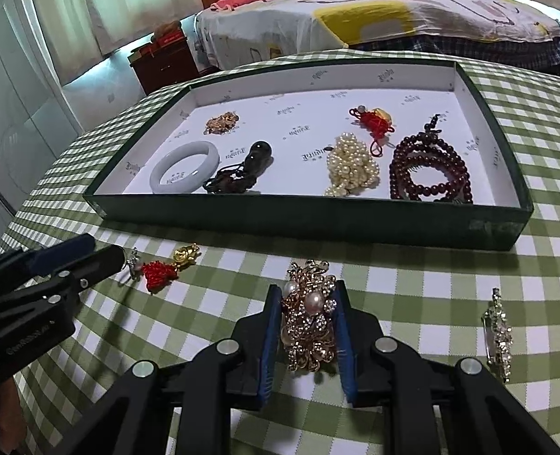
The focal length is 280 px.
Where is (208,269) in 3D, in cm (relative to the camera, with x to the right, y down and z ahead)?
(-4.4, 2.5, 16.7)

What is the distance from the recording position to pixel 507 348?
8.6 cm

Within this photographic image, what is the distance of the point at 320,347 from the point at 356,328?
2.9 centimetres

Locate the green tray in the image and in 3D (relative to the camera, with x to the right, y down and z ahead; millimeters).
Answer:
(296, 214), at (8, -7, 144)

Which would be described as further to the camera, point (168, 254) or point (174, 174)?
point (174, 174)

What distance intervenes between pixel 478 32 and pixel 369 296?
2.612 feet

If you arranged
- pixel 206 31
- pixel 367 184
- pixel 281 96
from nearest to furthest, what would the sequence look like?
pixel 367 184
pixel 281 96
pixel 206 31

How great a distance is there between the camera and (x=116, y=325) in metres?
0.157

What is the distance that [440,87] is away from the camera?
233 mm

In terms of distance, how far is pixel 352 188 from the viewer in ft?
0.571

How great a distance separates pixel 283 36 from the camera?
52.1 centimetres

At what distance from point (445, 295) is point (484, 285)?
0.023 metres

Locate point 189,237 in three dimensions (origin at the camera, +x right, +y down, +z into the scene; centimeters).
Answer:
(-6.3, 0.7, 19.0)

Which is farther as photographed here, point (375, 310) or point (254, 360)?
point (375, 310)

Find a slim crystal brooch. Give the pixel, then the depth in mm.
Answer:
(499,331), 92 mm

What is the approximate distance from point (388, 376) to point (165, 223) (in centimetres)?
18.4

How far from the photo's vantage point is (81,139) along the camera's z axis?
48.6 cm

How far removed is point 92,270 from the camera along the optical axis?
0.451 feet

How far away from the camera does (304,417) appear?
3.97 inches
